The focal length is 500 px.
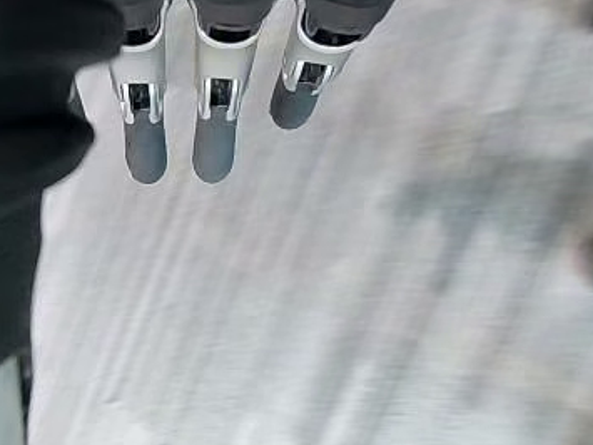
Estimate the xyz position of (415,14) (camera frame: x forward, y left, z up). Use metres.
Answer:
(0.589, -0.128, 0.232)

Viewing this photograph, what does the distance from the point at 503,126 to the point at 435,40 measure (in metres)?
0.117

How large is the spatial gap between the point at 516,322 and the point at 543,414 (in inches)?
3.47

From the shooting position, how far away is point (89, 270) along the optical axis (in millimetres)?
734

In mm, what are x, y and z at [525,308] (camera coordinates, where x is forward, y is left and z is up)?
(556, -218, -83)

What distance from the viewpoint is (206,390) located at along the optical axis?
0.662 meters

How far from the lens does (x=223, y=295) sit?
65.7 cm

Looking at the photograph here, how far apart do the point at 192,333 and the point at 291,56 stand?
58.4 centimetres

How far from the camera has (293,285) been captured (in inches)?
24.64

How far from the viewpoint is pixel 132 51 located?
12.0cm

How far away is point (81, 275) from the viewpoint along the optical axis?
73.9 cm

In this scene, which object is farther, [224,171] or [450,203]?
[450,203]

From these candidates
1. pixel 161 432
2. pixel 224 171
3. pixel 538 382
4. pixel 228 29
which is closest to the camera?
pixel 228 29

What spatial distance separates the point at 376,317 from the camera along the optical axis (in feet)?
1.955

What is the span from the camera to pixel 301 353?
622 mm

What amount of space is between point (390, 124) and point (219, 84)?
479 millimetres

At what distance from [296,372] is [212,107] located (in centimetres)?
52.2

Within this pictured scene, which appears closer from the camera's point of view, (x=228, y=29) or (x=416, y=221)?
(x=228, y=29)

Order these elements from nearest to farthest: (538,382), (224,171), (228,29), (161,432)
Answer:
(228,29) < (224,171) < (538,382) < (161,432)

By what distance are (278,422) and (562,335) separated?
12.37 inches

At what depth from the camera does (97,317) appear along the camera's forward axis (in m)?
0.726

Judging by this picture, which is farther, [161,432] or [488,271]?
[161,432]

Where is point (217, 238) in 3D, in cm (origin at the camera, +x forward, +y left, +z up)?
(66.0, 10.4, -2.0)
